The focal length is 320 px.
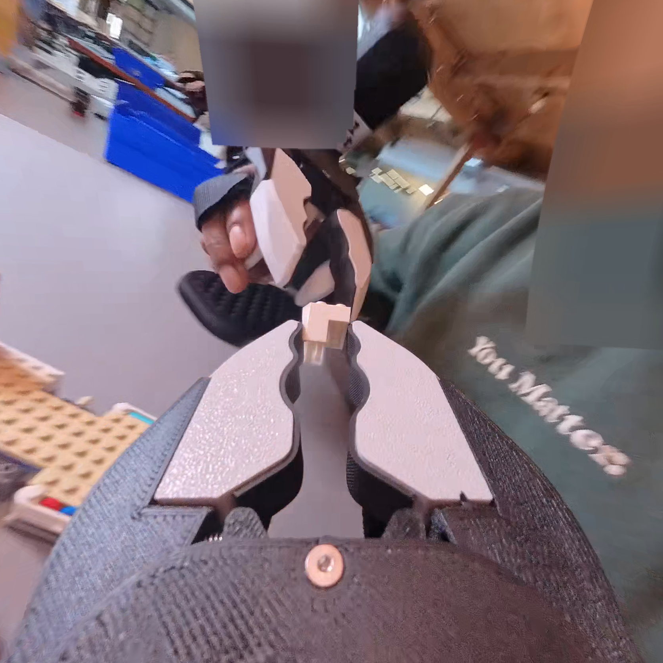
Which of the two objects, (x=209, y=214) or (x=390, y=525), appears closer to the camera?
(x=390, y=525)

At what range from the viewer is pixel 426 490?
0.06 meters

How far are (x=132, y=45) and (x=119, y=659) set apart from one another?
22.072ft

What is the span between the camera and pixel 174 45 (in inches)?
193.55

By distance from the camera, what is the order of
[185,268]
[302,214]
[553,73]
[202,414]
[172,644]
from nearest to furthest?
1. [172,644]
2. [202,414]
3. [302,214]
4. [185,268]
5. [553,73]

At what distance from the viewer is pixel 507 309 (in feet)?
0.89

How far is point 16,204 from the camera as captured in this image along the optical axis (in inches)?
12.15

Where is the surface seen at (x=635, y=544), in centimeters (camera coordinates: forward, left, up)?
(16.2, -15.7, -11.0)

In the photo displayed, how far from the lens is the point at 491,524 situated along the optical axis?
5.8cm

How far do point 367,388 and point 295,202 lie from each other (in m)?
0.12

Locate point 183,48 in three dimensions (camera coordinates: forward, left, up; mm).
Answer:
(4962, 2220, 4218)

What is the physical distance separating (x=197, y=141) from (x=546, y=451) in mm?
1214

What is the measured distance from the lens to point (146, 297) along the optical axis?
30.4 centimetres

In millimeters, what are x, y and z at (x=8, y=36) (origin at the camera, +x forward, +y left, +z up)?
(756, 740, 674)

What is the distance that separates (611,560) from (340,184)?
0.892 ft

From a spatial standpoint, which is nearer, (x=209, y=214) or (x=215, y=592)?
(x=215, y=592)

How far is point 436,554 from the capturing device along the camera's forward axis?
5.0 centimetres

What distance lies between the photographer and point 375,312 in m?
0.45

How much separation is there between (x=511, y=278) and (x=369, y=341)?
8.86 inches

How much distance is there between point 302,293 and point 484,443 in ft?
0.57

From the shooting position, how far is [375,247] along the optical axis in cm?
47.8

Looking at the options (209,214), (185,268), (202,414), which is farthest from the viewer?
(185,268)
